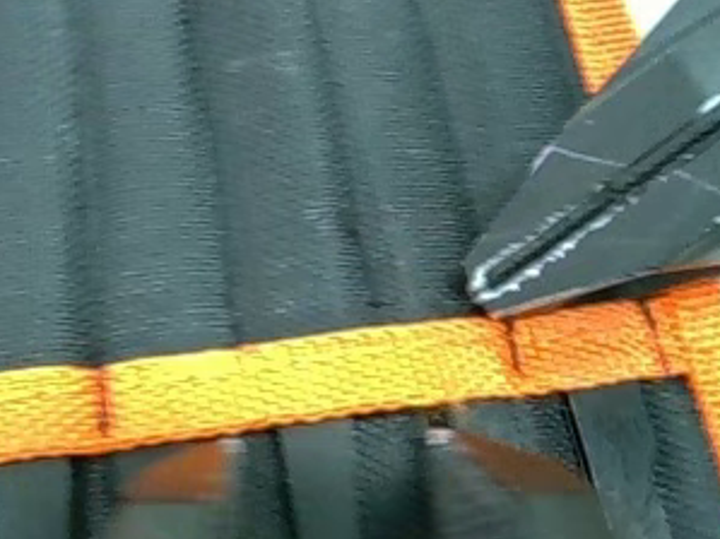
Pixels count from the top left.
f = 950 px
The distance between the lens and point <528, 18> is 12.6 centimetres.
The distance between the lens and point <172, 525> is 7.2 centimetres.
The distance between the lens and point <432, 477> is 9.4 centimetres.
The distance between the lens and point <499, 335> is 10.7 centimetres.
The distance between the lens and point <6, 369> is 9.8 centimetres.
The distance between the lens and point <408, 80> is 12.0 centimetres.
